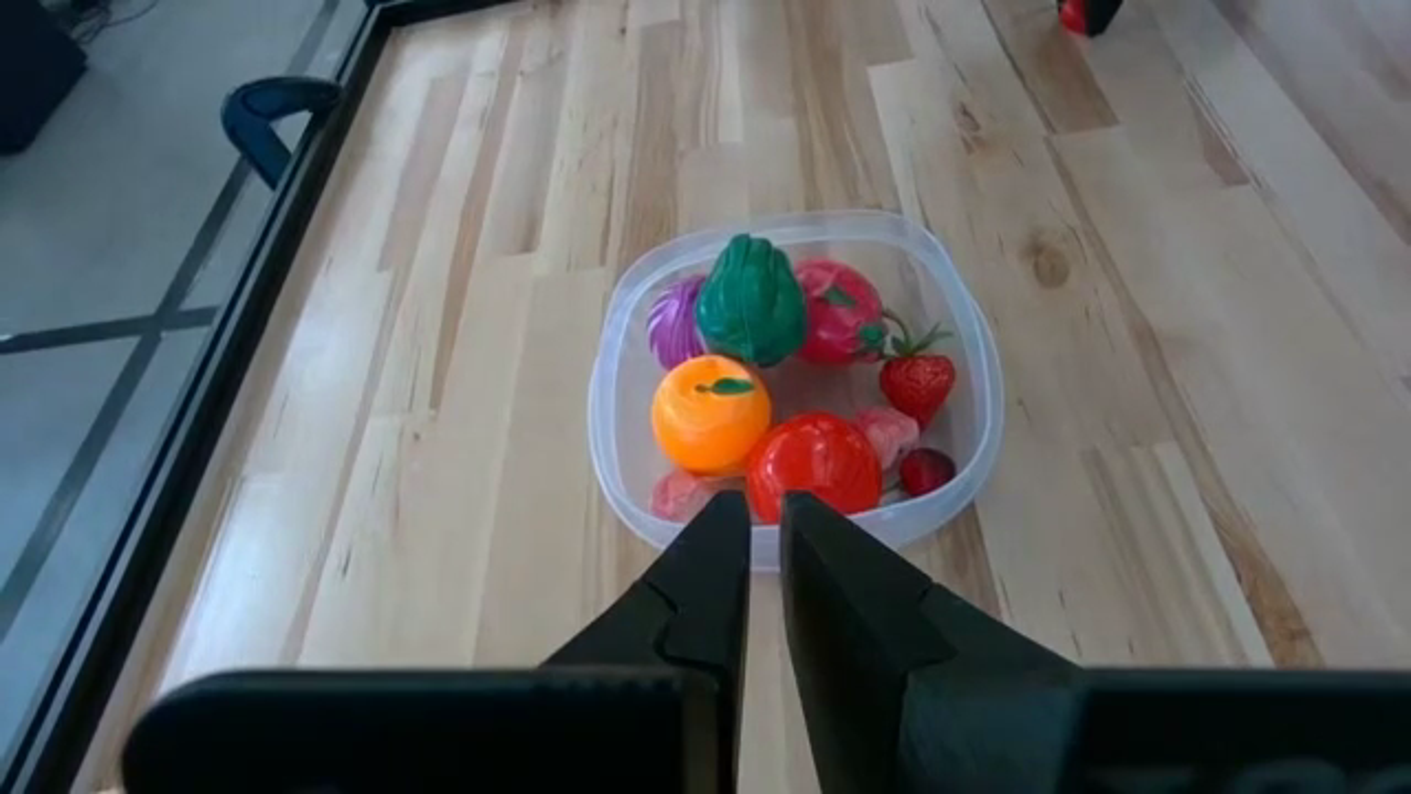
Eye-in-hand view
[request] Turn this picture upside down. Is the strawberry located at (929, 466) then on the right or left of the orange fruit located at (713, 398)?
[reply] left
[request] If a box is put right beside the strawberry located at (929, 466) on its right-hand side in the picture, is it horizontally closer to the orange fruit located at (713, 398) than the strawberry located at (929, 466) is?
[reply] no
